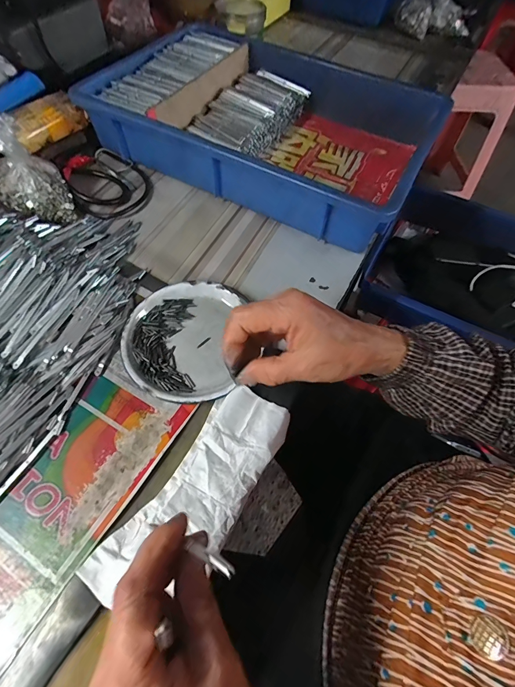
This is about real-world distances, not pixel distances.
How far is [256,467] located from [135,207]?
362 mm

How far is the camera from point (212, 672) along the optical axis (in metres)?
0.155

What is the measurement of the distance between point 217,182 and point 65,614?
445mm

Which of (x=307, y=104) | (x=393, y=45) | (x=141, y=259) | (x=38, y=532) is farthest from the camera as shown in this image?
(x=393, y=45)

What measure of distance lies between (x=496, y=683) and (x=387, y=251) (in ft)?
1.757

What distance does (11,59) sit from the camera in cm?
50.0

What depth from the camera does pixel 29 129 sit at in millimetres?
429

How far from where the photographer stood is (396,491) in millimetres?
360

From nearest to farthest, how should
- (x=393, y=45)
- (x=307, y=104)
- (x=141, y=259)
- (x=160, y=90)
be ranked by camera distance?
1. (x=141, y=259)
2. (x=160, y=90)
3. (x=307, y=104)
4. (x=393, y=45)

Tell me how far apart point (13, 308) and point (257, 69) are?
542 mm

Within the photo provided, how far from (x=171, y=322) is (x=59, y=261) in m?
0.127

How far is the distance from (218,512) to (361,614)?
0.148 meters

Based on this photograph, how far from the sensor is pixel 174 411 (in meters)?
0.311

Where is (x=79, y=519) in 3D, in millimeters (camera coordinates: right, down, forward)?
(-136, 134, 263)

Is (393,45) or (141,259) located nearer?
(141,259)

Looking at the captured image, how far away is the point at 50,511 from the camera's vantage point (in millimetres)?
265

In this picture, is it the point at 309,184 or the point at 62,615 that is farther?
the point at 309,184

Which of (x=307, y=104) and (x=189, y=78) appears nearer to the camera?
(x=189, y=78)

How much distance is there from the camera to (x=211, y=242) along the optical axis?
1.410 ft

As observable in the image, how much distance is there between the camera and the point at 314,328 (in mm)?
240

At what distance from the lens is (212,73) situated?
0.508 m

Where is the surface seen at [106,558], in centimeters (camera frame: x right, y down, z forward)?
(-10.8, 15.4, 24.7)

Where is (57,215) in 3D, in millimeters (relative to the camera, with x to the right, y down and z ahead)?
(-241, -154, 417)
